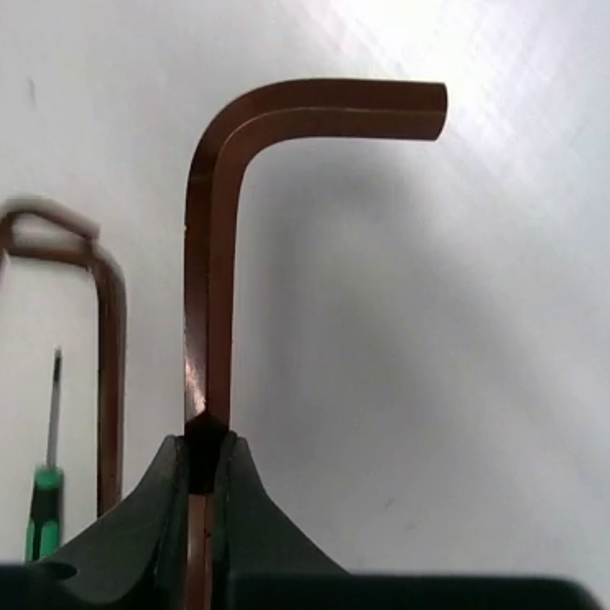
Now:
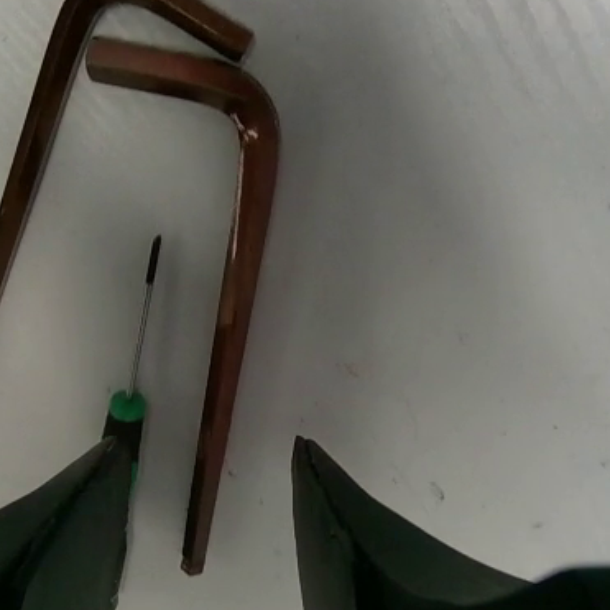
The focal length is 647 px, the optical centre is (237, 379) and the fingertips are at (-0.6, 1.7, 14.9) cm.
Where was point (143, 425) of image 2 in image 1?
[61, 488]
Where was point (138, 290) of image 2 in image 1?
[49, 387]
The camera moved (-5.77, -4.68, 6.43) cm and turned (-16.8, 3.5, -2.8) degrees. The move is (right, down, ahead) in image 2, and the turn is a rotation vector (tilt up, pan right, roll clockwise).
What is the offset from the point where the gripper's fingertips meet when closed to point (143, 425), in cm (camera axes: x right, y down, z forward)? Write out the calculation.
Same point in image 1: (61, 488)
Lens distortion: small
Without the rotation = (61, 488) rotated by (16.8, -3.5, 2.8) degrees = (18, 287)
Shift in y = 287 − 425 = -138 px
Pixels from centre = 287 − 379 = -92 px
Depth = (focal length × move down − pixels from centre × move ahead) ÷ shift = (647 × (-4.68) − (-92) × 6.43) ÷ (-138) = (-3027.96 − (-591.56)) ÷ (-138) = -2436.4 ÷ (-138) = 17.7 cm
Right of the camera = (x − centre x) × depth ÷ focal length = (143 − 237) × 17.7 ÷ 647 = -2.6 cm
Down from the camera = (y − centre y) × depth ÷ focal length = (425 − 379) × 17.7 ÷ 647 = 1.3 cm
Offset = (right, down, depth) − fingertips = (-2.6, 1.3, 17.7) − (-0.6, 1.7, 14.9) = (-2.0, -0.4, 2.8) cm
Between the fingers? no
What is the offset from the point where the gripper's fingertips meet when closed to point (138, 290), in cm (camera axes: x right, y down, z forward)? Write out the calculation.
Same point in image 1: (49, 387)
Lens distortion: small
Without the rotation = (49, 387) rotated by (16.8, -3.5, 2.8) degrees = (0, 179)
Shift in x = 0 − 138 = -138 px
Pixels from centre = 0 − 237 = -237 px
Depth = (focal length × move right − pixels from centre × move ahead) ÷ shift = (647 × (-5.77) − (-237) × 6.43) ÷ (-138) = (-3733.19 − (-1523.91)) ÷ (-138) = -2209.28 ÷ (-138) = 16.0 cm
Right of the camera = (x − centre x) × depth ÷ focal length = (138 − 237) × 16.0 ÷ 647 = -2.4 cm
Down from the camera = (y − centre y) × depth ÷ focal length = (290 − 379) × 16.0 ÷ 647 = -2.2 cm
Offset = (right, down, depth) − fingertips = (-2.4, -2.2, 16.0) − (-0.6, 1.7, 14.9) = (-1.8, -3.9, 1.1) cm
Between the fingers? no
